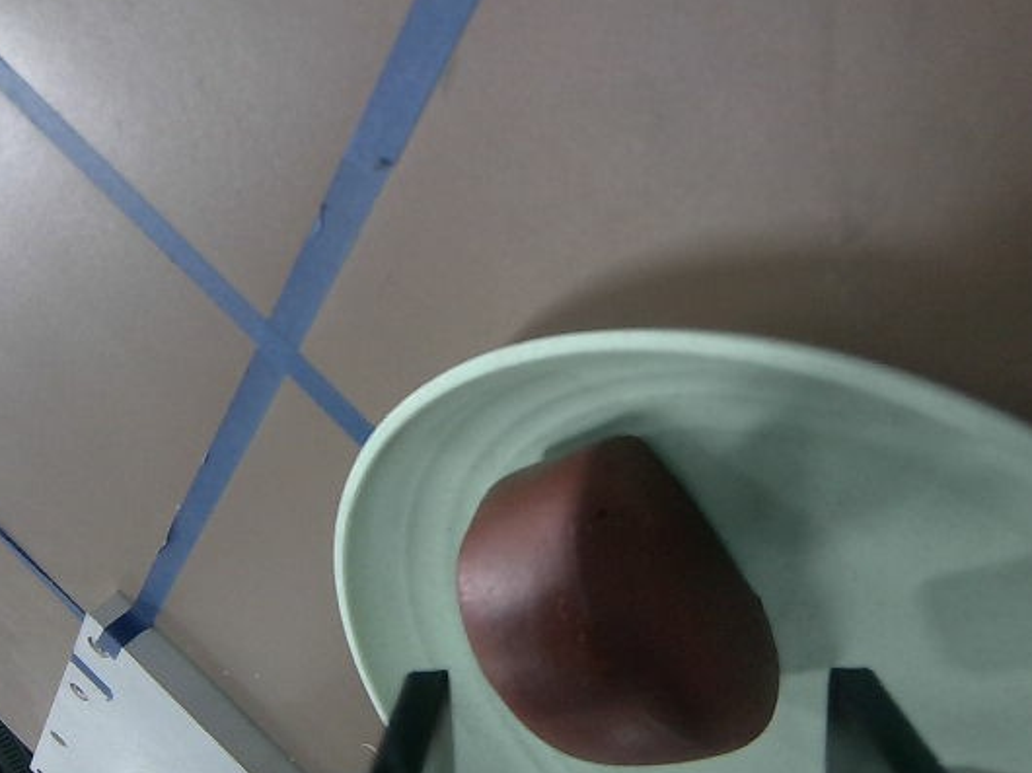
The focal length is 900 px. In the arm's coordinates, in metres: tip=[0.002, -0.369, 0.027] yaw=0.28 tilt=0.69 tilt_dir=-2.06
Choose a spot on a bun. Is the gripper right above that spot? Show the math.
Bun: pixel (620, 629)
Spot straight below the gripper: (635, 713)
Gap right in the image ≈ -0.003 m
Gap up in the image ≈ 0.024 m
Image right, in the arm's axes = (cos(yaw), sin(yaw)) = (cos(0.28), sin(0.28)) = (0.961, 0.276)
Image up, in the arm's axes = (-sin(yaw), cos(yaw)) = (-0.276, 0.961)
Move = gap right × image right + gap up × image up = -0.003 × (0.961, 0.276) + 0.024 × (-0.276, 0.961) = (-0.010, 0.022) m
Goal = tip + move = (0.002, -0.369) + (-0.010, 0.022) = (-0.008, -0.347) m
Distance to move = √((-0.010)² + 0.022²) = 0.024 m
Lined up (within 0.02 m)? 0.024 ≥ 0.02, so no
